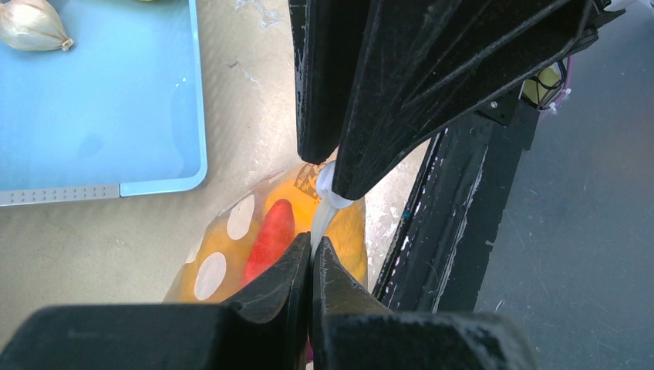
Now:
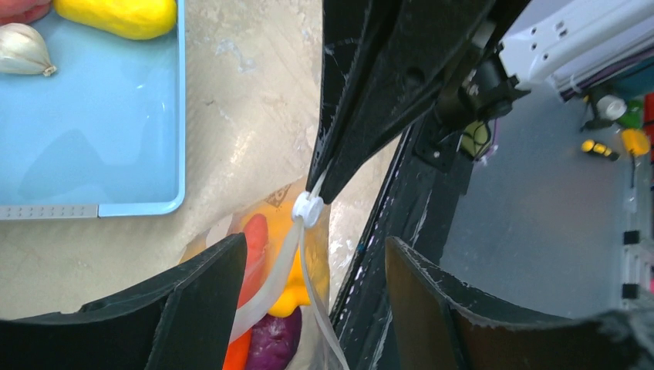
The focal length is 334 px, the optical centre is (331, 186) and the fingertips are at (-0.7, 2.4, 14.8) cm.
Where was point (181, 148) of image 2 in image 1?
[200, 119]
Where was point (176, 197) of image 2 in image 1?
[198, 172]
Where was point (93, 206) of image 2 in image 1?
[115, 185]
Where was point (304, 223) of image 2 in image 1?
[330, 202]
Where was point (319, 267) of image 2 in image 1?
[355, 251]
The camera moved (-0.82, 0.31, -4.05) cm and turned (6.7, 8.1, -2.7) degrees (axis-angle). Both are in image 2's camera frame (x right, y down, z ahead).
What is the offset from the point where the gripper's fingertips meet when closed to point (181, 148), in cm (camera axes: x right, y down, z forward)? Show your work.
Same point in image 1: (200, 119)
Lens distortion: small
Without the rotation = (200, 119) rotated by (-6.7, -8.1, 2.7) degrees = (148, 148)
Disparity in x = 148 - 181 = -33 px
Pixels from centre = 148 - 331 = -183 px
Depth = (focal length * move right - pixels from centre * move ahead) / disparity = (334 * (-0.82) - (-183) * (-4.05)) / (-33) = (-273.88 - 741.15) / (-33) = -1015.03 / (-33) = 30.8 cm
Right of the camera = (x - centre x) * depth / focal length = (181 - 331) * 30.8 / 334 = -13.8 cm
Down from the camera = (y - centre y) * depth / focal length = (148 - 186) * 30.8 / 334 = -3.5 cm
From the fingertips = (right, down, depth) - fingertips = (-13.8, -3.5, 30.8) - (-0.7, 2.4, 14.8) = (-13.1, -5.9, 16.0) cm
Between the fingers? no
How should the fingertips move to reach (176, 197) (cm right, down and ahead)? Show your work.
Same point in image 1: (198, 172)
Lens distortion: small
Without the rotation = (198, 172) rotated by (-6.7, -8.1, 2.7) degrees = (139, 204)
Disparity in x = 139 - 176 = -37 px
Pixels from centre = 139 - 331 = -192 px
Depth = (focal length * move right - pixels from centre * move ahead) / disparity = (334 * (-0.82) - (-192) * (-4.05)) / (-37) = (-273.88 - 777.6) / (-37) = -1051.48 / (-37) = 28.4 cm
Right of the camera = (x - centre x) * depth / focal length = (176 - 331) * 28.4 / 334 = -13.2 cm
Down from the camera = (y - centre y) * depth / focal length = (197 - 186) * 28.4 / 334 = 0.9 cm
From the fingertips = (right, down, depth) - fingertips = (-13.2, 0.9, 28.4) - (-0.7, 2.4, 14.8) = (-12.5, -1.5, 13.6) cm
Between the fingers? no
